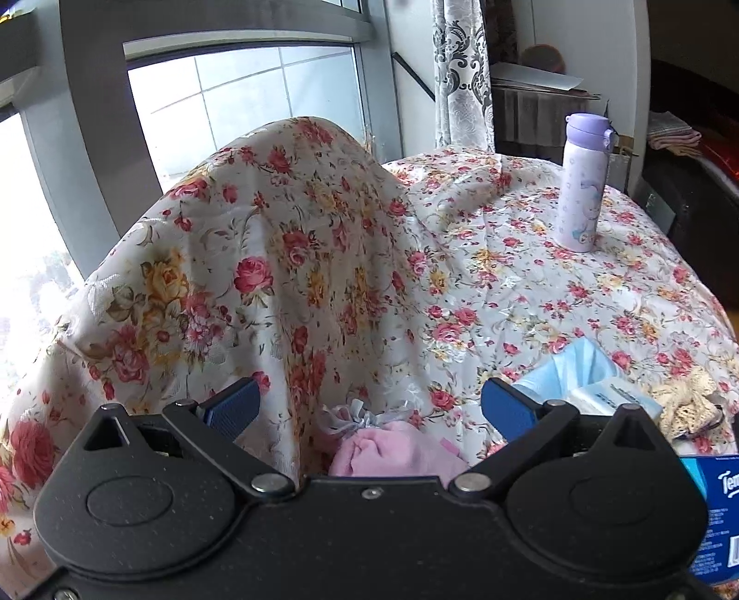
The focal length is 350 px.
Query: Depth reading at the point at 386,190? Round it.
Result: It's roughly 41 cm from the lens.
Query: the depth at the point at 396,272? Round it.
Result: Roughly 35 cm from the viewpoint.
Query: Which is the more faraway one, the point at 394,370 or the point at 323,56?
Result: My answer is the point at 323,56.
